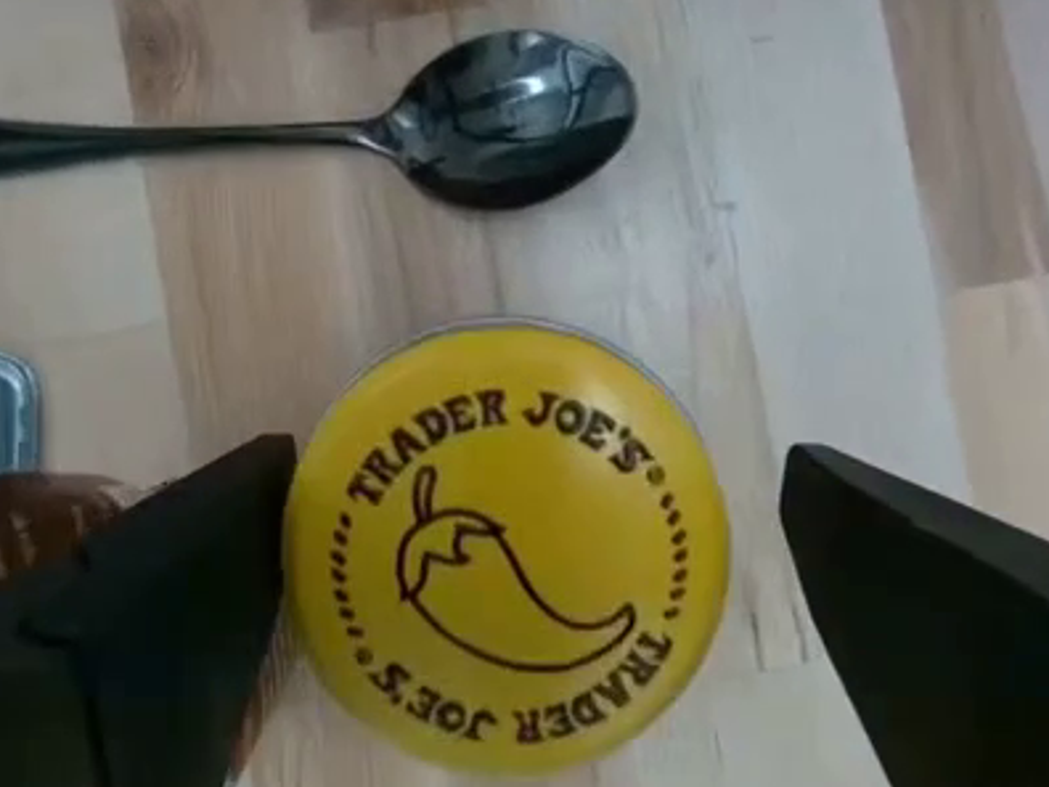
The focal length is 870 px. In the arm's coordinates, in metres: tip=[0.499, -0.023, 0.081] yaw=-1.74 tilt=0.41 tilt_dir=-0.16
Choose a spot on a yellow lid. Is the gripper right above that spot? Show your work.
Yellow lid: at (507, 520)
Going straight down, the gripper lands at: (547, 479)
Error right in the picture ≈ -0.006 m
Error up in the picture ≈ -0.001 m
Picture right, in the arm's axes = (cos(yaw), sin(yaw)) = (cos(-1.74), sin(-1.74)) = (-0.168, -0.986)
Picture up, in the arm's axes = (-sin(yaw), cos(yaw)) = (0.986, -0.168)
Move = error right · picture right + error up · picture up = -0.006 · (-0.168, -0.986) + (-0.001) · (0.986, -0.168) = (0.000, 0.006) m
Target = tip + move = (0.499, -0.023) + (0.000, 0.006) = (0.499, -0.017) m
Length of the move = √(0.000² + 0.006²) = 0.006 m
Lined up (within 0.02 m)? 0.006 < 0.02, so yes
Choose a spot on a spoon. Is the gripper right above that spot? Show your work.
Spoon: at (507, 123)
Going straight down, the gripper lands at: (547, 479)
Error right in the picture ≈ -0.002 m
Error up in the picture ≈ 0.066 m
Picture right, in the arm's axes = (cos(yaw), sin(yaw)) = (cos(-1.74), sin(-1.74)) = (-0.168, -0.986)
Picture up, in the arm's axes = (-sin(yaw), cos(yaw)) = (0.986, -0.168)
Move = error right · picture right + error up · picture up = -0.002 · (-0.168, -0.986) + 0.066 · (0.986, -0.168) = (0.065, -0.009) m
Target = tip + move = (0.499, -0.023) + (0.065, -0.009) = (0.564, -0.032) m
Length of the move = √(0.065² + (-0.009)²) = 0.066 m
Lined up (within 0.02 m)? 0.066 ≥ 0.02, so no
